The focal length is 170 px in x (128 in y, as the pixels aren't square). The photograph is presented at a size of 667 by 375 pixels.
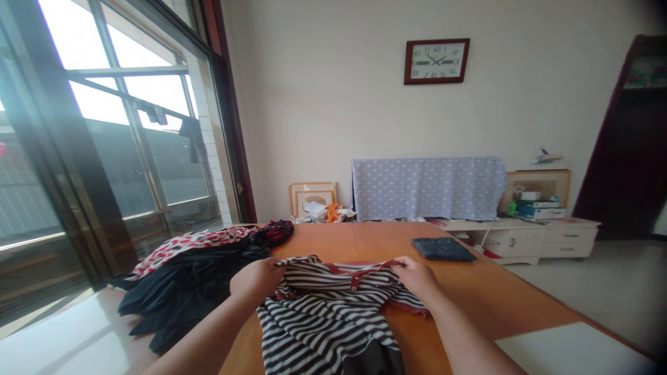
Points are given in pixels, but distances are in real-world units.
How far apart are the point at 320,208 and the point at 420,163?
3.554ft

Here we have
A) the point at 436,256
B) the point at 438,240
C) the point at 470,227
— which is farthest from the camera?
the point at 470,227

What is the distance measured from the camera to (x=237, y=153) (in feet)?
4.613

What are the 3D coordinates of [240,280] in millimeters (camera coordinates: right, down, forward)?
(-184, 227, 324)

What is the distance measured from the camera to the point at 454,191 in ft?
4.969

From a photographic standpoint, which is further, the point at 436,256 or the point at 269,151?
the point at 269,151

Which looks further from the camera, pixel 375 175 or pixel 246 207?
pixel 246 207

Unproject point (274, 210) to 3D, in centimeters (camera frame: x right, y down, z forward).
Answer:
(-67.5, 27.7, 185.6)

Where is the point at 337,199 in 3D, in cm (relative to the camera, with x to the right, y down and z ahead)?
(2.1, 10.1, 171.1)

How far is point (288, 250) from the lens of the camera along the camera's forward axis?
2.276 ft

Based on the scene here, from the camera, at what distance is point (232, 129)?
1341 mm

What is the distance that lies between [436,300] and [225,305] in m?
0.370

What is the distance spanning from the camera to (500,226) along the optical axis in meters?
1.481

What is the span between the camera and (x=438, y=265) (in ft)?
1.725

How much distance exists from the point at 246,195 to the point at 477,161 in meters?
2.133

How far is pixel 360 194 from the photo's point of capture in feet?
4.829

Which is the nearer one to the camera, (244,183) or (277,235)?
(277,235)

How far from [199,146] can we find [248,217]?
170.7 cm

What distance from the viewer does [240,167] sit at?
145.6 centimetres

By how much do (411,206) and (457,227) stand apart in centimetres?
43.6

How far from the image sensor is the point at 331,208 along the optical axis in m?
1.549

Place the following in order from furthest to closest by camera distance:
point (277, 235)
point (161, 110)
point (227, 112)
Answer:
point (161, 110) > point (227, 112) > point (277, 235)

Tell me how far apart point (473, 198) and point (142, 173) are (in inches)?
156.63
